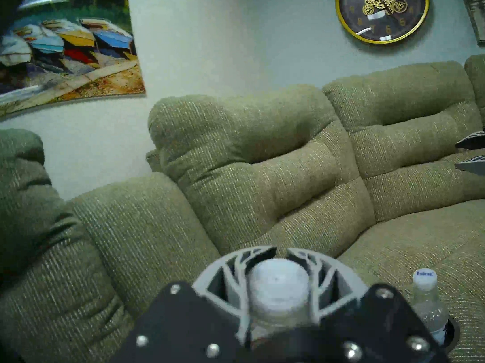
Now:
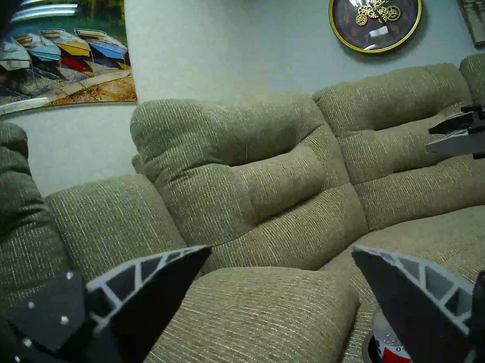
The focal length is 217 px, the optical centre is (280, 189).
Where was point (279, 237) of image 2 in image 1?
[299, 232]
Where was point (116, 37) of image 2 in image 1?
[120, 25]
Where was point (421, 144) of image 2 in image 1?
[426, 140]
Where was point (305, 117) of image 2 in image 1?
[319, 113]
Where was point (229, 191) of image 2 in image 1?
[254, 190]
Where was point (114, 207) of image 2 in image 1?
[143, 210]
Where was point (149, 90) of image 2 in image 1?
[157, 81]
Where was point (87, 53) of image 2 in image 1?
[92, 44]
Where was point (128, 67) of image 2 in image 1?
[134, 57]
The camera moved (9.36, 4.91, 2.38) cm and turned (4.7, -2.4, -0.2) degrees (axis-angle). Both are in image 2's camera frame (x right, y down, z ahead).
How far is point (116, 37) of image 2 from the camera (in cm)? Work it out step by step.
Match in image 1: (120, 25)
Lens distortion: too large to triangulate
Estimated depth ≈ 77.1 cm
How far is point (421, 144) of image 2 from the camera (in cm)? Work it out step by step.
Match in image 1: (426, 140)
Lens distortion: too large to triangulate
Estimated depth ≈ 84.8 cm
